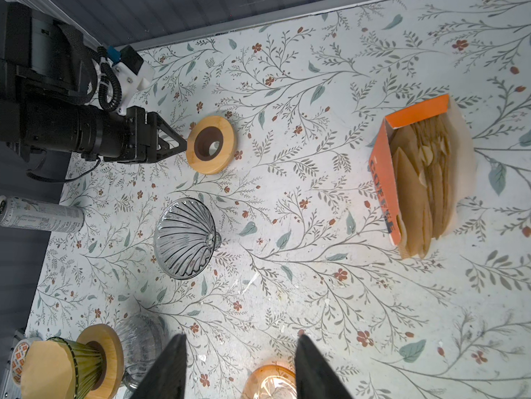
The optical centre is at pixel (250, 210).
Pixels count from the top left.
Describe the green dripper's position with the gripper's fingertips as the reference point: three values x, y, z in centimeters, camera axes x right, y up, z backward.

(-20.0, -12.8, -21.1)

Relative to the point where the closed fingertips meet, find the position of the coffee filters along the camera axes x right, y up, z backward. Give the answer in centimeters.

(17.2, 7.1, -13.6)

